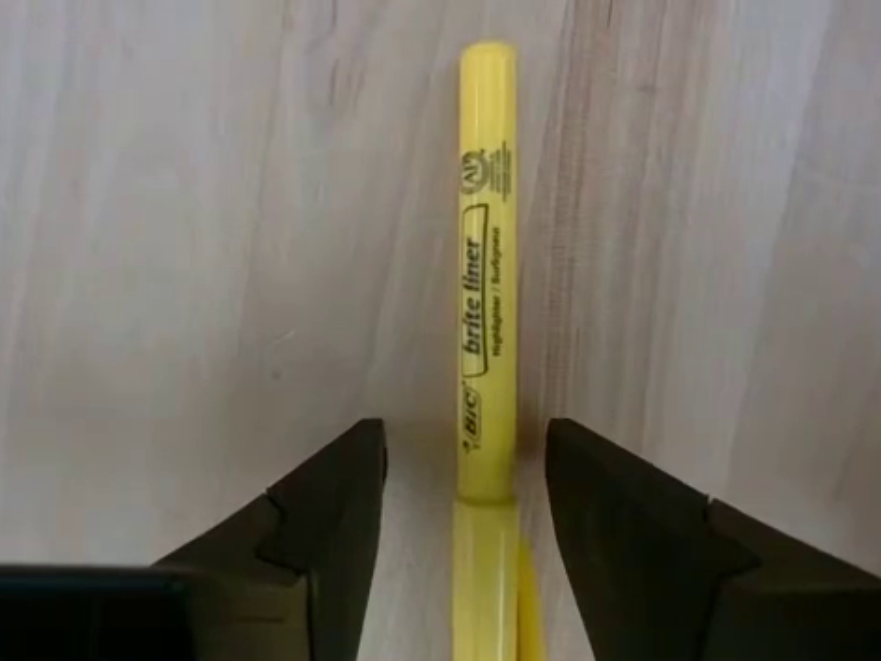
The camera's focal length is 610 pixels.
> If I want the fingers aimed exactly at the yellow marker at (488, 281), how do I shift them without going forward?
Move 0.6 cm to the right and 3.1 cm up.
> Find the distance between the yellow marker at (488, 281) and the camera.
About 9.7 cm from the camera.
